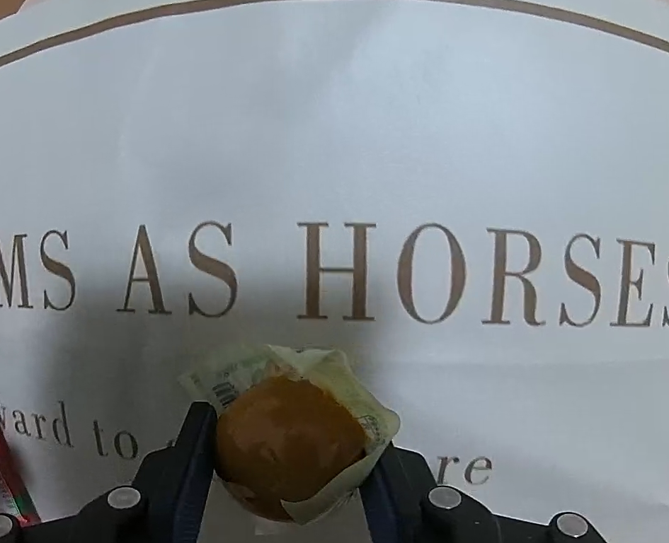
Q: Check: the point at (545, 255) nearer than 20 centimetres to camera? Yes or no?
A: yes
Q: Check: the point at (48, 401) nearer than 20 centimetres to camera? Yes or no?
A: yes
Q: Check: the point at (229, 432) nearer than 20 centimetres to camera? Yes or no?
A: yes
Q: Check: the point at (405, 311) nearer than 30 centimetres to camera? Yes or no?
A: yes
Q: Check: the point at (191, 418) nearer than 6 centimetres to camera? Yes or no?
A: no
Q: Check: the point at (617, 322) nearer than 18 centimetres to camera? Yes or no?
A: yes
